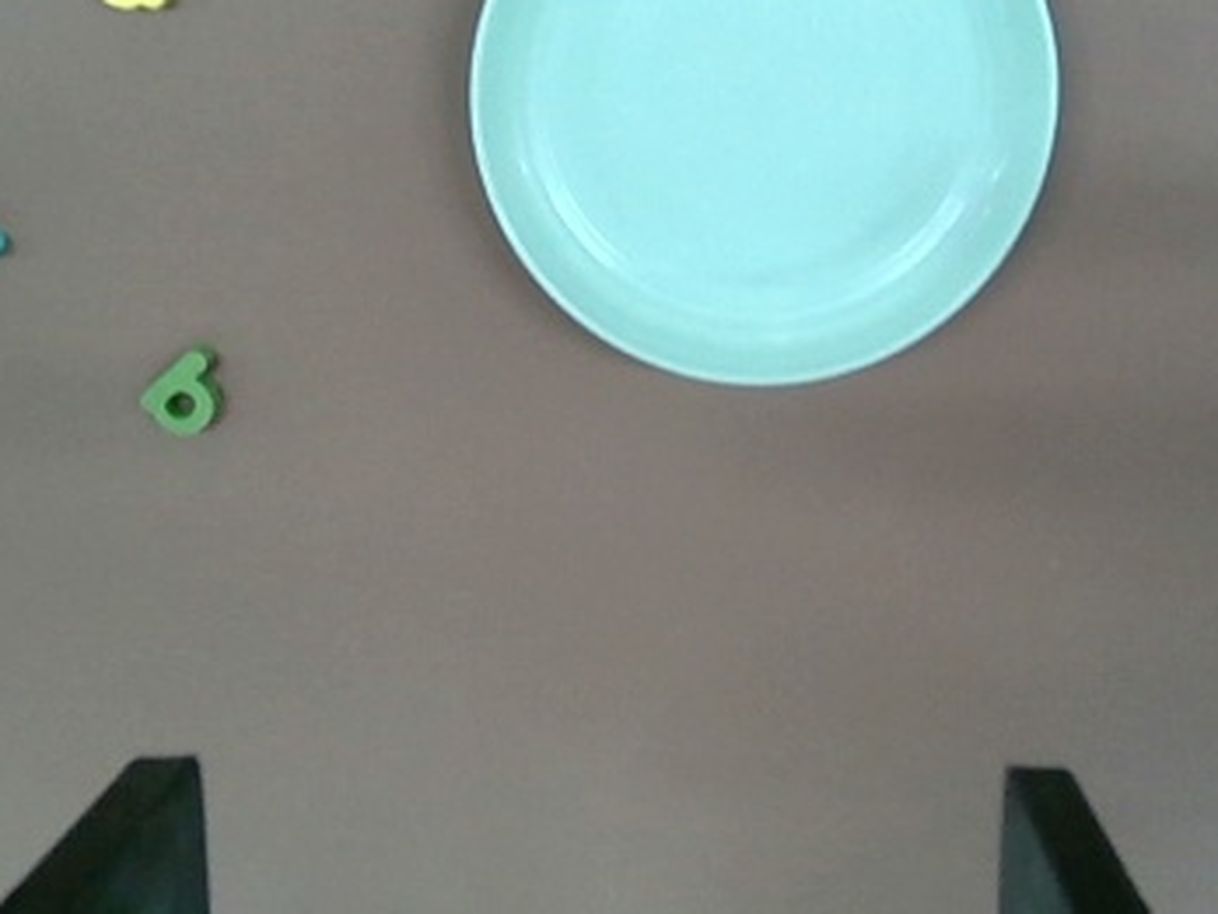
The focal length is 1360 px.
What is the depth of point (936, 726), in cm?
55.8
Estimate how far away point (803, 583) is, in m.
0.537
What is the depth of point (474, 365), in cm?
51.1
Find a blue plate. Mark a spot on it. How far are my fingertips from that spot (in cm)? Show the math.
Where the fingertips would meet: at (616, 796), depth ≈ 16.4 cm
Blue plate: at (761, 68), depth ≈ 47.3 cm
Ahead = object depth − fingertip depth = 47.3 − 16.4 = 30.9 cm
Right of the fingertips ≈ 3.0 cm
Down from the fingertips ≈ -14.2 cm
Distance = √(ahead² + right² + down²) = √(30.9² + 3.0² + (-14.2)²) = 34.1 cm
